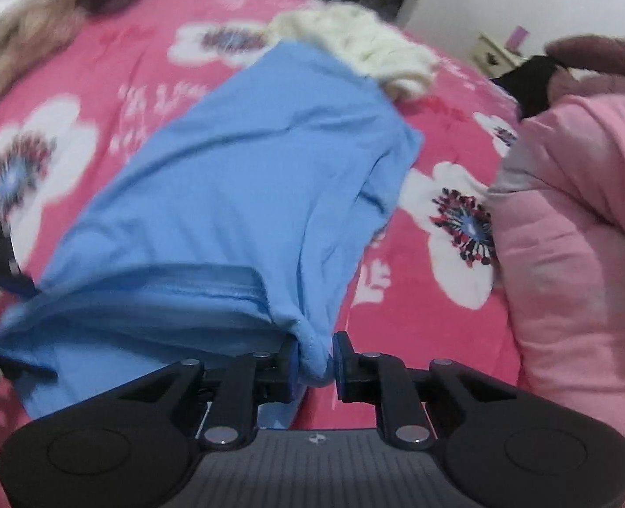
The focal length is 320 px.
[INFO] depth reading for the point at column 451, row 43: 142 cm
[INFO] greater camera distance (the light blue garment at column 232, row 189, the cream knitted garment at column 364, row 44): the cream knitted garment
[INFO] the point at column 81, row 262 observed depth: 17 cm
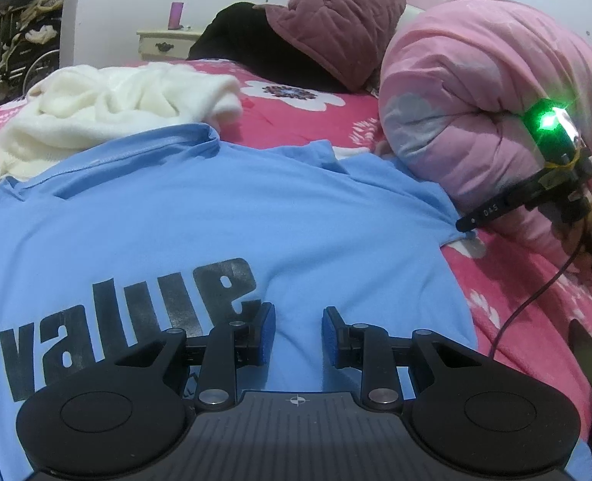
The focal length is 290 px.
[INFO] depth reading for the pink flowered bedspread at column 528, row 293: 23 cm
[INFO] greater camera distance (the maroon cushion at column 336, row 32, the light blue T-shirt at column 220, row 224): the maroon cushion
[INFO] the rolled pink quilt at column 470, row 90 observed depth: 24 cm
